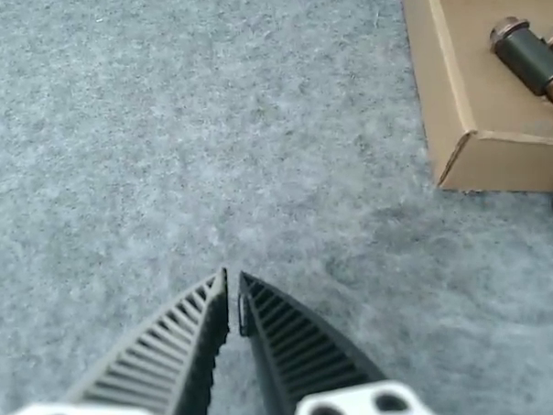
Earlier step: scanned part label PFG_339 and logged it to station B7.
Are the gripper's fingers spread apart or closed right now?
Nearly closed, with a thin gap at the tips.
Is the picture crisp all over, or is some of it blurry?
It's a bit soft overall, and the nearest parts of the gripper are blurry.
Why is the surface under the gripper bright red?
It isn't red; it's mottled grey.
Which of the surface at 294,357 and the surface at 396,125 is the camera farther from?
The surface at 396,125 is more distant.
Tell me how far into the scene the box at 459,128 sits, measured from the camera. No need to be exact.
I'd say 18 centimetres.
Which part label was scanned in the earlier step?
The part label scanned earlier was PFG_339.
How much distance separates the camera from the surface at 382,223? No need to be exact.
Somewhere near 20 centimetres.
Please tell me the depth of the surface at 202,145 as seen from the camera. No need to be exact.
It's roughly 23 centimetres from the lens.
